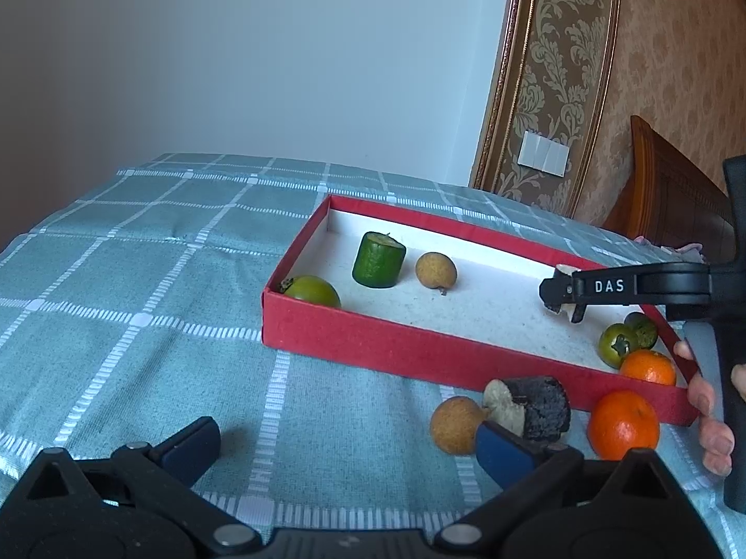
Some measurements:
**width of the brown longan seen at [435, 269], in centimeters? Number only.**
3.2

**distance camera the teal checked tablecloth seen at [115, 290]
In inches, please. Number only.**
8.9

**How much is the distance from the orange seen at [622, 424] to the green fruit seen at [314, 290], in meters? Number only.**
0.176

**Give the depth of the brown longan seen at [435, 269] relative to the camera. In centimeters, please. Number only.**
26.9

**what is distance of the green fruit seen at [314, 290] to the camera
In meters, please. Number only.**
0.197

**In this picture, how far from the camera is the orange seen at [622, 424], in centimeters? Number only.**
15.7

